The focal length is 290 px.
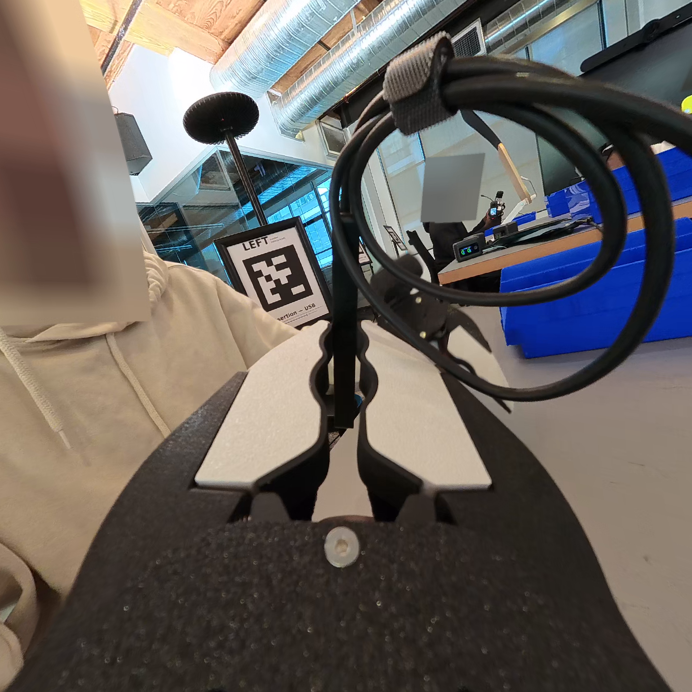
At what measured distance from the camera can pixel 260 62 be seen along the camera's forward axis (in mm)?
2497

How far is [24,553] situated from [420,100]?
17.65 inches

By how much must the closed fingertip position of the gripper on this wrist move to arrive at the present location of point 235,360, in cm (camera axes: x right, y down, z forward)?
(-18.8, 3.4, 35.4)

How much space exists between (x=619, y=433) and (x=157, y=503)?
1.072 feet

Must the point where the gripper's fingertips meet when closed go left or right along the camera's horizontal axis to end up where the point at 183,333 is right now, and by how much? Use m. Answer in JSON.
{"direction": "left", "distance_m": 0.245}

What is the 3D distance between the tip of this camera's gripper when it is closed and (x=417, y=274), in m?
0.129

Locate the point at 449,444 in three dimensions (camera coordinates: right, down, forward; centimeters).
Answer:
(2.5, 2.4, 7.1)

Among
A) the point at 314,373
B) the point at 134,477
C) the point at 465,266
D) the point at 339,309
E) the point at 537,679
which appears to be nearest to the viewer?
the point at 537,679

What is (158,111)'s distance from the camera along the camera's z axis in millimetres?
2758

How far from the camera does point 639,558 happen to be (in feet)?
0.529

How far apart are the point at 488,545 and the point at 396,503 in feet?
0.085

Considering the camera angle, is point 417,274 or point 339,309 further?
point 417,274

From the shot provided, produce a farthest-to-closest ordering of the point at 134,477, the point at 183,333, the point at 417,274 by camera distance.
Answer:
the point at 183,333 → the point at 417,274 → the point at 134,477

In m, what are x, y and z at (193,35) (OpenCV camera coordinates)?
(-1.376, -2.795, 2.617)

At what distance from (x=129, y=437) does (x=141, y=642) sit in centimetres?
38.3

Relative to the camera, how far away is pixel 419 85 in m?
0.067

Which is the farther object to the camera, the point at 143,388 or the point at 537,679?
the point at 143,388

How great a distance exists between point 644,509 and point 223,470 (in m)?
0.257

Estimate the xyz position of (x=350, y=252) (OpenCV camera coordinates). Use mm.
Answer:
(2, -33, 102)

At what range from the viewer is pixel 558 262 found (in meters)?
0.503

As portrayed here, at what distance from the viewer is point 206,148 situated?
277.0cm

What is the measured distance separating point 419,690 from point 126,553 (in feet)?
0.166

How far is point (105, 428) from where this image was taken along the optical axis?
0.327 meters

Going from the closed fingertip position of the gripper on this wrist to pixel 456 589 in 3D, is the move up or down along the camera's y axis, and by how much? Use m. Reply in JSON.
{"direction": "down", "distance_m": 0.047}

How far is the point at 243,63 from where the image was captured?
251.8 cm

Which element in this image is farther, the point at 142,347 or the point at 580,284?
the point at 142,347

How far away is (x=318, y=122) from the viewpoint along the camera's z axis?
4.019 metres
